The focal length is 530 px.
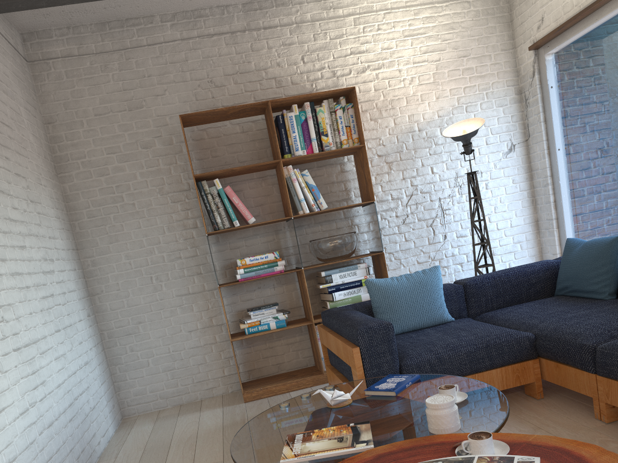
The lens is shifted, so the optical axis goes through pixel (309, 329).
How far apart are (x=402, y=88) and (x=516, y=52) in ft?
3.49

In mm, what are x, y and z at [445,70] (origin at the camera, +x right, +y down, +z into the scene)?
(1154, -2191, 4442)

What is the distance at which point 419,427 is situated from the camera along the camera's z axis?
6.06 ft

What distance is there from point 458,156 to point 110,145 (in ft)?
9.43

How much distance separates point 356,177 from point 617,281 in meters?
2.16

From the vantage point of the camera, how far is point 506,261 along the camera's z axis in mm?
4756

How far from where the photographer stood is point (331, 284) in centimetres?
415

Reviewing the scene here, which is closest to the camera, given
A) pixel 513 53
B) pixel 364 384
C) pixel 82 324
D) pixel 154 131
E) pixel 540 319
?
pixel 364 384

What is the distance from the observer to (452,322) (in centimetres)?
346

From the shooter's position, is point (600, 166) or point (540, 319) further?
point (600, 166)

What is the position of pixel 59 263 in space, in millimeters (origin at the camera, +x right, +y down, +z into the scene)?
(-1700, -448, 3584)

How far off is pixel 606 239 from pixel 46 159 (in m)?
3.87

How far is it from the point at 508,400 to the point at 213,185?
2762 mm

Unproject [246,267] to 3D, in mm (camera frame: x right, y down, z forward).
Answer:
(-479, -473, 4038)

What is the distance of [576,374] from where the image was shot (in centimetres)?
266

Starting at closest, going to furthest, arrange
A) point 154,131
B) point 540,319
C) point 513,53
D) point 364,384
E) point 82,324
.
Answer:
point 364,384
point 540,319
point 82,324
point 154,131
point 513,53

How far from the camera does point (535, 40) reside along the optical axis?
13.9ft

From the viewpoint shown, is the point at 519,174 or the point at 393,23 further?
the point at 519,174

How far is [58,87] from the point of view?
3975mm

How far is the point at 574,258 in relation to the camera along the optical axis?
11.4 feet

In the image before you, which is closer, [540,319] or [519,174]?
[540,319]

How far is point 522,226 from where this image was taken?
474cm

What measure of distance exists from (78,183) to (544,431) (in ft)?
12.1
